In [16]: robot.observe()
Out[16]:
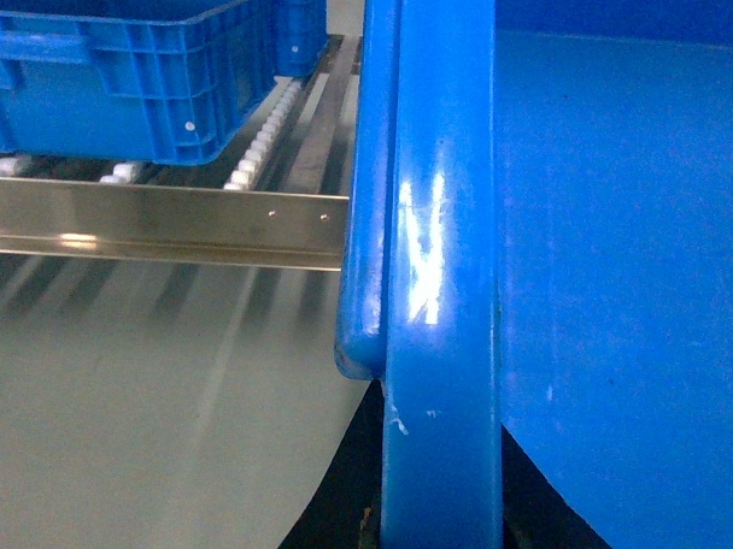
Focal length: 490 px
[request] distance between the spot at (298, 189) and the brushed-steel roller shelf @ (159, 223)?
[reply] 16.5 cm
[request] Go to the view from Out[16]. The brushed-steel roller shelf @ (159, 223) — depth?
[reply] 57.4 cm
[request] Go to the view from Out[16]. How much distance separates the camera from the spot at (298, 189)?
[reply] 58.4 cm
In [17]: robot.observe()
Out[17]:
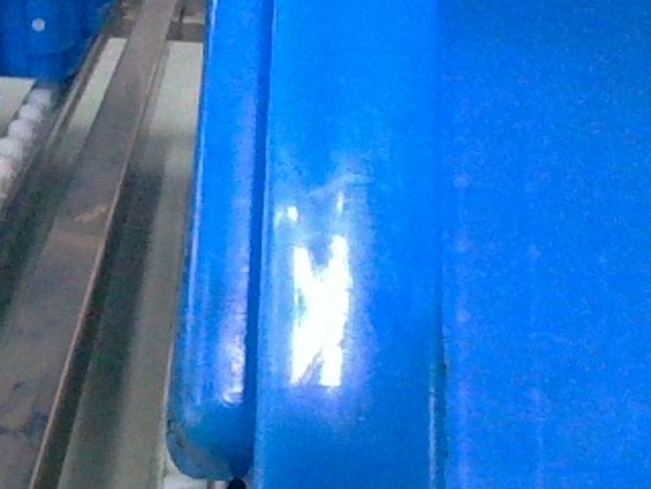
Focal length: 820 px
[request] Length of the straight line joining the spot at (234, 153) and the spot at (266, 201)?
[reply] 0.7 cm
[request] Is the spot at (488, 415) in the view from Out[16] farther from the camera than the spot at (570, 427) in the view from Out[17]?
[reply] No
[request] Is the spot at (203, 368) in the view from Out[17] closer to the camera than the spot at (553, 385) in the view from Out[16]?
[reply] Yes
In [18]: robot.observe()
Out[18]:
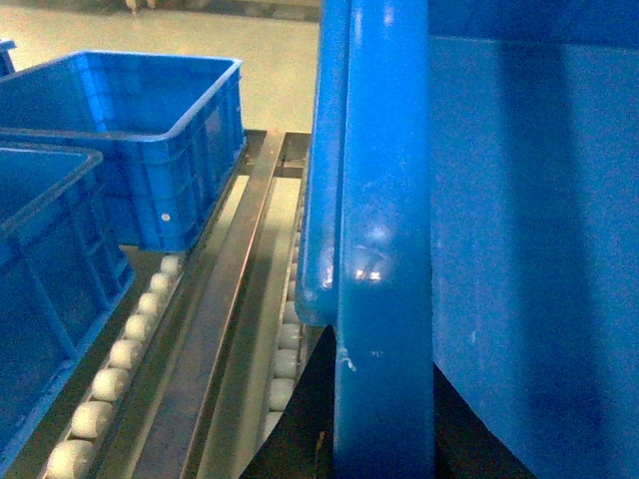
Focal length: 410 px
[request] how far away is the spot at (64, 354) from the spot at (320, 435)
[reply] 41.8 cm
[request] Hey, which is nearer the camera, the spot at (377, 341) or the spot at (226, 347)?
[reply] The spot at (377, 341)
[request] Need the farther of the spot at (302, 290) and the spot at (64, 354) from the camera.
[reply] The spot at (64, 354)
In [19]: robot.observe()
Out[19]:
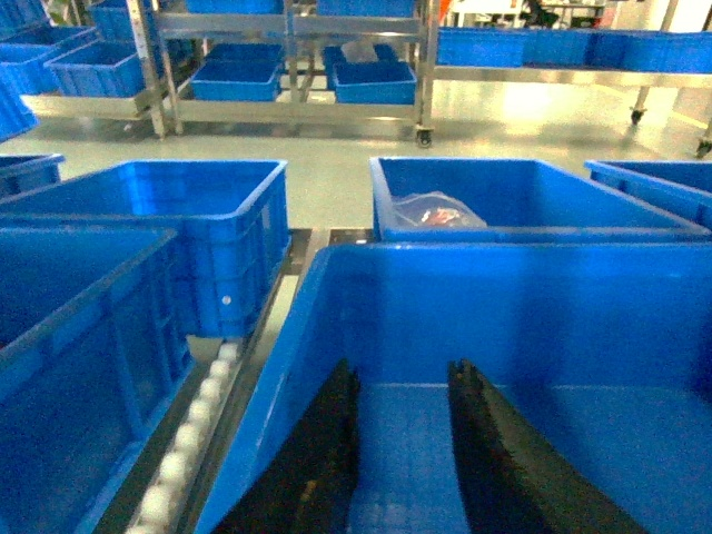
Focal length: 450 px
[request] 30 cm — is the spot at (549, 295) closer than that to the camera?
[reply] No
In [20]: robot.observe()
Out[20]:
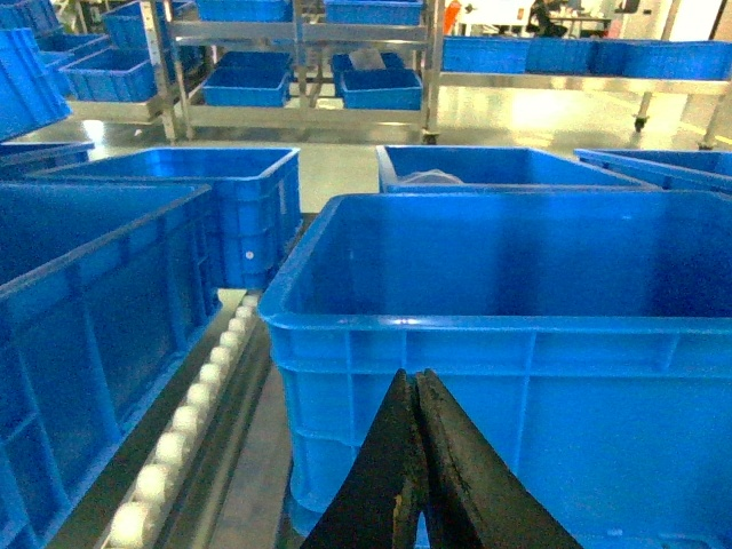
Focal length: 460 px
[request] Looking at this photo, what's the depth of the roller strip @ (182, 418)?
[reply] 42.2 cm
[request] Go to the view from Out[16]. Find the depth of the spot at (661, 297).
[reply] 23.4 cm
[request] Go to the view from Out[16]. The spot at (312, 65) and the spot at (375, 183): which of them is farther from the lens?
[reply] The spot at (312, 65)
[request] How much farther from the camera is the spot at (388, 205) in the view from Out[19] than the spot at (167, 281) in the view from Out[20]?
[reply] 10.0 cm
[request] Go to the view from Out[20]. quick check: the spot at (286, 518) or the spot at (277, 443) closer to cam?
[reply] The spot at (286, 518)
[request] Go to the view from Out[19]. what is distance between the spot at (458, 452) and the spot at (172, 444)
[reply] 42.9 cm
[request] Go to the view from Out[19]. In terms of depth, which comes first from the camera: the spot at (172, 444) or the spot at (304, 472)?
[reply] The spot at (304, 472)
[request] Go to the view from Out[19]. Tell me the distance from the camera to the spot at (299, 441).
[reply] 7.4 cm
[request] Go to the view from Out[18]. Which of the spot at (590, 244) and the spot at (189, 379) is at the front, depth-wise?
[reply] The spot at (590, 244)
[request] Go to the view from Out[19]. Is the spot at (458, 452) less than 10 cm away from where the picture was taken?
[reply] Yes
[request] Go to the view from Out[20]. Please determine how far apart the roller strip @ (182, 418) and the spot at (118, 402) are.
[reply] 6.0 cm
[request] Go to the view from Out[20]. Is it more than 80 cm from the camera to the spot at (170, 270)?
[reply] No
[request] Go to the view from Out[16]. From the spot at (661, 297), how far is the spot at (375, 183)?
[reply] 21.2 cm
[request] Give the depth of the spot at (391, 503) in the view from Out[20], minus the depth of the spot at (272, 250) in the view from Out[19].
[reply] -68.6 cm
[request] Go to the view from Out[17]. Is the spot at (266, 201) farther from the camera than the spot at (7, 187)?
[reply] No
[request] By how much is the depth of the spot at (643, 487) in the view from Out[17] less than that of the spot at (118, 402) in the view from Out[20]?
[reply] 15.3 cm
